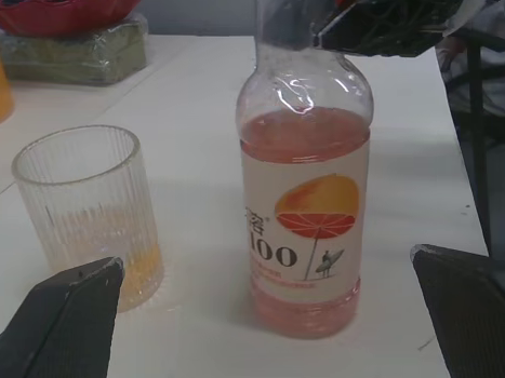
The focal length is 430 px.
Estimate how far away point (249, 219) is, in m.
0.20
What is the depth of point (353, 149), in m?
0.17
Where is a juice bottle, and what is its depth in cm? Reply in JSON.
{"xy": [305, 108], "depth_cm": 16.8}
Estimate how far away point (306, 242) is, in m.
0.19
